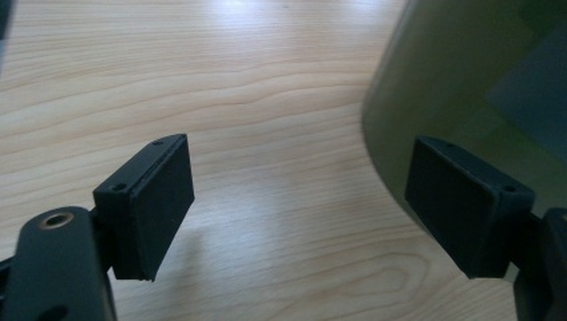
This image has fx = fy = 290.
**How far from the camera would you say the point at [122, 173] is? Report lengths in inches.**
The depth is 3 in.

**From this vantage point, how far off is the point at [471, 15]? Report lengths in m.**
Somewhere near 0.10 m.

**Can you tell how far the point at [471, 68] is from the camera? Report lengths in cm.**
It's 10 cm away.

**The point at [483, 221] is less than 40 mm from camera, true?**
no

